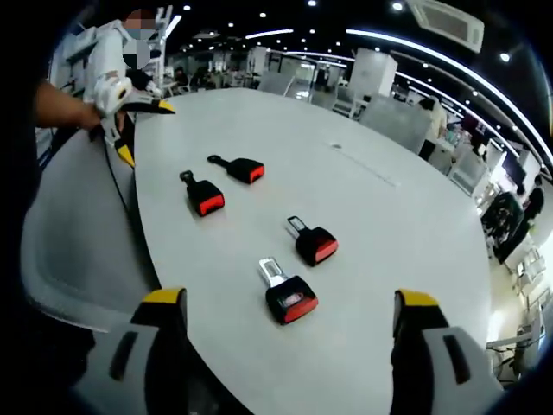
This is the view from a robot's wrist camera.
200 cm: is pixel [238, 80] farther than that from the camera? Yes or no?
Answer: yes
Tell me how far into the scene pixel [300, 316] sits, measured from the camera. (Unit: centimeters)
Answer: approx. 19.1 cm
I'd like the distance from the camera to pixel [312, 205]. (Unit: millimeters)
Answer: approx. 345 mm
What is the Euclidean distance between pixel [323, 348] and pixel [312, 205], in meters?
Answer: approx. 0.249 m
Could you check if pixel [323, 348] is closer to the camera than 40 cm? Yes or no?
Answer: yes
